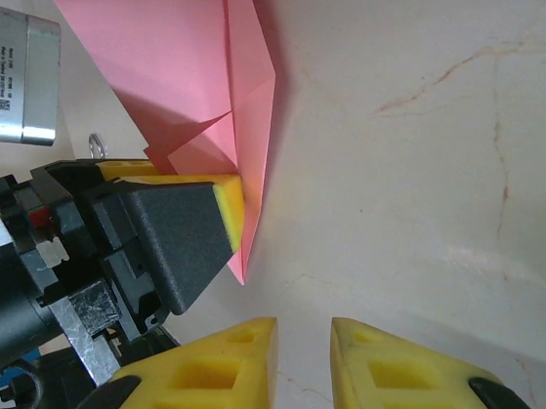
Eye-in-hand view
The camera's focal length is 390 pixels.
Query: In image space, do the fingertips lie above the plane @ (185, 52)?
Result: no
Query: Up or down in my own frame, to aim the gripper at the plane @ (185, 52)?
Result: up
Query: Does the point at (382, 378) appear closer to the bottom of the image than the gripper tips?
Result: yes
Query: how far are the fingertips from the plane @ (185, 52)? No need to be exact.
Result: 5 in
